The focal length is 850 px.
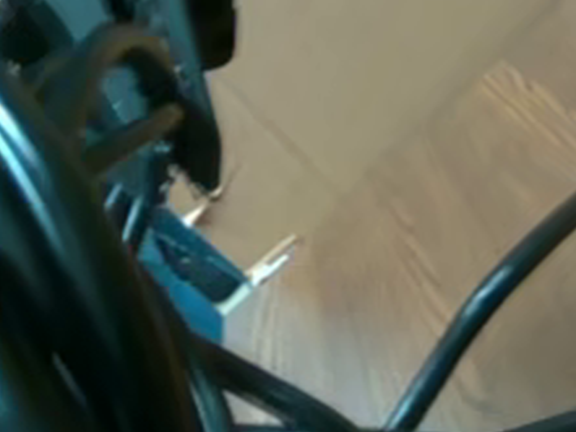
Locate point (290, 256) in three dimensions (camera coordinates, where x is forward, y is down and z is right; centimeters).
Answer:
(97.8, 4.7, 0.2)

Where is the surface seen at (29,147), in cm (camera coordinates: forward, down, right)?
(7.9, -0.6, -2.4)

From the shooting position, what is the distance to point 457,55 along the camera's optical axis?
3.011 feet

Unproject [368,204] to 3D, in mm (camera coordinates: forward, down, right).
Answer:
(903, -12, 84)

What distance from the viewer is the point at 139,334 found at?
79mm

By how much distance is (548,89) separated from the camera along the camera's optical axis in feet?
2.520

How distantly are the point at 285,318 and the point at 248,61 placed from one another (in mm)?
278

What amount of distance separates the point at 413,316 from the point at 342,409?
0.301 ft

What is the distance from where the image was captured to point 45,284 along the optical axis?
3.09 inches

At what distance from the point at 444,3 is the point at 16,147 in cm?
86.7

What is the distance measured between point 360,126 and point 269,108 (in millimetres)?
102

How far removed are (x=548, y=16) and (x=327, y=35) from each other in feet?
0.742

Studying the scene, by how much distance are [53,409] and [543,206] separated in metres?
0.598

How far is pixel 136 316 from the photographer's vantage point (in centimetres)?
8.0

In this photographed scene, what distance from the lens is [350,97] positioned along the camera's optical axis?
93.0cm

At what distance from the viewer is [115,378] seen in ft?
0.259

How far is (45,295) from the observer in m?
0.079

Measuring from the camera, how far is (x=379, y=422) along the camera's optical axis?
1.957 ft
